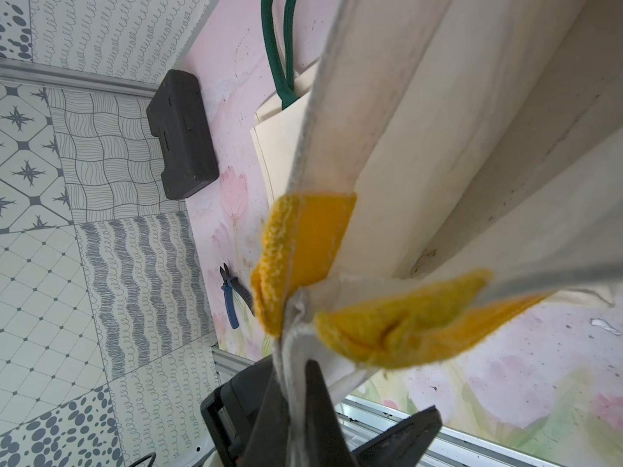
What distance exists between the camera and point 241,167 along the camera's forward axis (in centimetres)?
52.8

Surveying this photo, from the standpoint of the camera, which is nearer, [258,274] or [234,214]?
[258,274]

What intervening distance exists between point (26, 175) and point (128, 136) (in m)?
0.235

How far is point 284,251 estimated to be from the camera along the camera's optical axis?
81mm

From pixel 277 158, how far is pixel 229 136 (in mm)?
196

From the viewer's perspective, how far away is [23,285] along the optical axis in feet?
1.616

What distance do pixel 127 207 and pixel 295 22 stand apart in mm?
580

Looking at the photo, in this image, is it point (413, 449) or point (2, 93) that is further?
point (2, 93)

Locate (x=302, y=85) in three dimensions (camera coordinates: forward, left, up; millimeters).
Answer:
(371, 14, 198)

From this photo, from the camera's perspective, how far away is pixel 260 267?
0.269 ft

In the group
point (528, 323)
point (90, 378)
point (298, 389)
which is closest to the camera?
point (298, 389)

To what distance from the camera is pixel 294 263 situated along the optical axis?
8.5 centimetres

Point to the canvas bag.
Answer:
(447,142)

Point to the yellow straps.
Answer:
(302, 243)

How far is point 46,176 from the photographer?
0.541 meters

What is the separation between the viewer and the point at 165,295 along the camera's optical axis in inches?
27.24

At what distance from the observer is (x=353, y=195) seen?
94 mm

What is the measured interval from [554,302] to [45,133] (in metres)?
0.923

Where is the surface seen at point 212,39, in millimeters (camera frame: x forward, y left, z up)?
(515, 204, 371)
